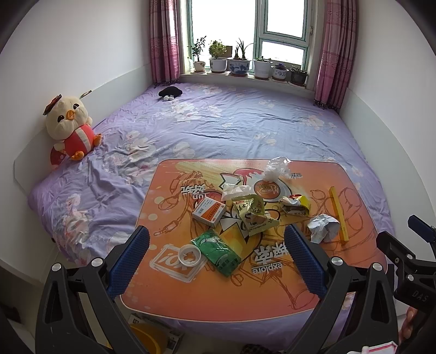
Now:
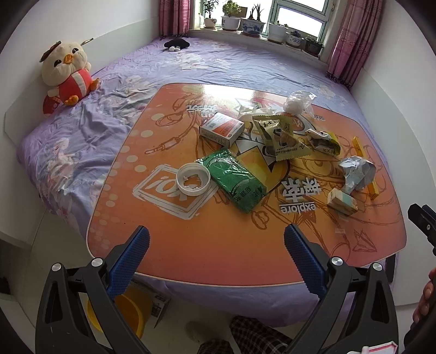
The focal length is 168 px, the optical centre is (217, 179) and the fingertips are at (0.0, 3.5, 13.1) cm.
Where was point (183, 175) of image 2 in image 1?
[182, 253]
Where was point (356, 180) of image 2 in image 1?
[320, 239]
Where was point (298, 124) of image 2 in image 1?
[275, 190]
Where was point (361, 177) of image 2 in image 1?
[324, 235]
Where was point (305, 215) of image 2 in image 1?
[272, 272]
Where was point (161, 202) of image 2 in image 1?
[170, 271]
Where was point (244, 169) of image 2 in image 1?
[225, 245]
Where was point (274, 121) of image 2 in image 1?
[248, 201]
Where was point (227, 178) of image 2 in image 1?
[213, 254]
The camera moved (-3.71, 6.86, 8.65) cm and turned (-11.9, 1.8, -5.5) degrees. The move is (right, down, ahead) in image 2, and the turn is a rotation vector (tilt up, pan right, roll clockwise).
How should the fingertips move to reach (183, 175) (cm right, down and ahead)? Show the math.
In image 1: (182, 253)
Lens distortion: too large to triangulate
Depth by eye ≈ 19.9 cm
Right of the camera = (x − centre x) × depth ÷ focal length = (183 − 217) × 19.9 ÷ 168 = -4.0 cm
Down from the camera = (y − centre y) × depth ÷ focal length = (175 − 179) × 19.9 ÷ 168 = -0.5 cm
From the fingertips = (right, down, depth) − fingertips = (-4.0, -0.5, 19.9) − (0.0, 3.5, 13.1) = (-4.0, -4.0, 6.8) cm
Would the fingertips close on that exact spot? no
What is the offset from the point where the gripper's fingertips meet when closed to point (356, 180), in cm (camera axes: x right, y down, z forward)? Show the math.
In image 1: (320, 239)
Lens distortion: too large to triangulate
Depth by eye ≈ 18.5 cm
Right of the camera ≈ 20.7 cm
Down from the camera ≈ 0.3 cm
From the fingertips = (right, down, depth) − fingertips = (20.7, 0.3, 18.5) − (0.0, 3.5, 13.1) = (20.7, -3.2, 5.4) cm
Would the fingertips close on that exact spot? no
